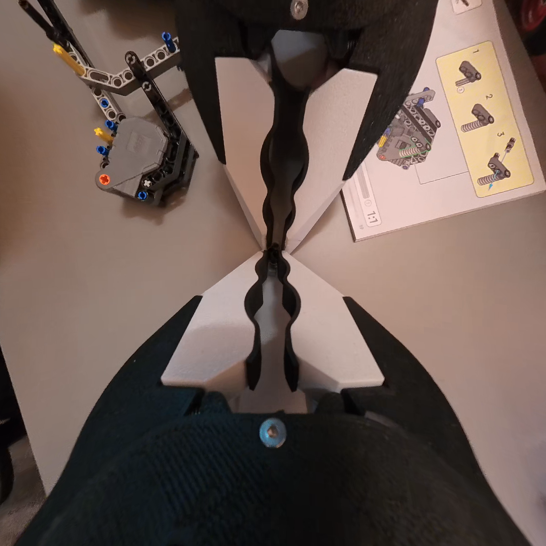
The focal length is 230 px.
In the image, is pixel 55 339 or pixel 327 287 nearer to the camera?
pixel 327 287

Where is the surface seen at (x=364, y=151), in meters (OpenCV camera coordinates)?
(0.042, -0.055, 0.104)

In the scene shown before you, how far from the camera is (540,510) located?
147 mm

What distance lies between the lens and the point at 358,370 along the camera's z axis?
0.219 feet

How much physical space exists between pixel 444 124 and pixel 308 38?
119 millimetres

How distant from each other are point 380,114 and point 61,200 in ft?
0.736

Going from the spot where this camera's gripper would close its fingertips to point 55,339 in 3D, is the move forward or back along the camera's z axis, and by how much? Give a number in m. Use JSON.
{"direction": "forward", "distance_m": 0.022}

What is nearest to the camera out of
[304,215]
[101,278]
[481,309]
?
[304,215]

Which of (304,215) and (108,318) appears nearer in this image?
(304,215)

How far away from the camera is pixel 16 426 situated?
35.3cm

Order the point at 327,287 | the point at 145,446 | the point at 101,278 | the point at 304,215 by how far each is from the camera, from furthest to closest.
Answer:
the point at 101,278, the point at 304,215, the point at 327,287, the point at 145,446

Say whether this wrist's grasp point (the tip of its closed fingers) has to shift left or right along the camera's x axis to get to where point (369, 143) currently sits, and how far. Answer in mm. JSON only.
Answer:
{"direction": "right", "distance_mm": 43}

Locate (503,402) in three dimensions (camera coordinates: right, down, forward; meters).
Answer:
(0.152, 0.085, 0.150)

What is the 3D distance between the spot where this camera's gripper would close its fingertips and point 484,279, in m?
0.143

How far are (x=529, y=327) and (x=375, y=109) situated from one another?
0.565ft

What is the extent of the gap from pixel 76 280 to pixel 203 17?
0.183 metres

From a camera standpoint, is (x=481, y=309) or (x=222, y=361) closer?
(x=222, y=361)

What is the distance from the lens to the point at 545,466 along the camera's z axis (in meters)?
0.147

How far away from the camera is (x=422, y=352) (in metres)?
0.155

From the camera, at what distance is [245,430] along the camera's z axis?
0.050 meters

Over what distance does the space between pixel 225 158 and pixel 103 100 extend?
112mm

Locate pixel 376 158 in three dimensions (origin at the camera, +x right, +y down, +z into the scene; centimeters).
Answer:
(7.3, -8.0, 16.0)

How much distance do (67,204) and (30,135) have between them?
6.4 cm

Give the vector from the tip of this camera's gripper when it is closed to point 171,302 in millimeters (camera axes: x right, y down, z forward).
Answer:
(-75, 36, 16)

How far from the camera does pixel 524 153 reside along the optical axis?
15.3 cm

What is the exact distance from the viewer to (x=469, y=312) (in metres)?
0.154

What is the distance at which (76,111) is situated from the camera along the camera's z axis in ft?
0.584
